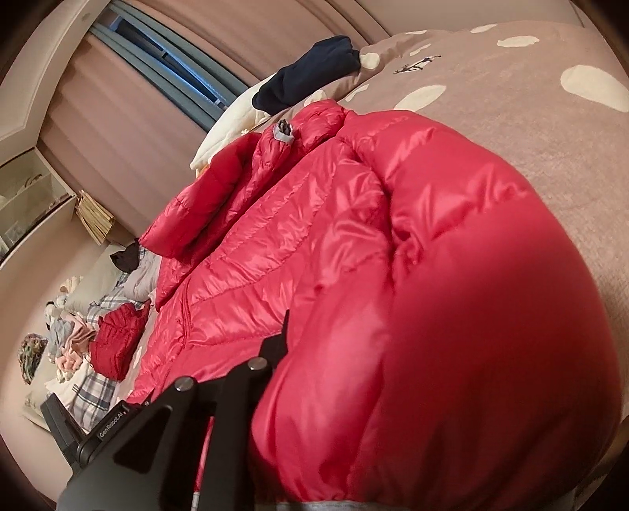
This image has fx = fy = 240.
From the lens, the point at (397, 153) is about 0.101 m away.
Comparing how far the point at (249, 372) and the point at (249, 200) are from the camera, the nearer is the point at (249, 372).
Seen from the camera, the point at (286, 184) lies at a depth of 0.194 m.
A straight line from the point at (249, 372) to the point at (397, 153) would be 0.109 m long.
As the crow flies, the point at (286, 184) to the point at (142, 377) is 0.275 m.
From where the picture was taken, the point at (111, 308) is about 0.892 m away.
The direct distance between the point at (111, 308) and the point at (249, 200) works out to 1.232 m.
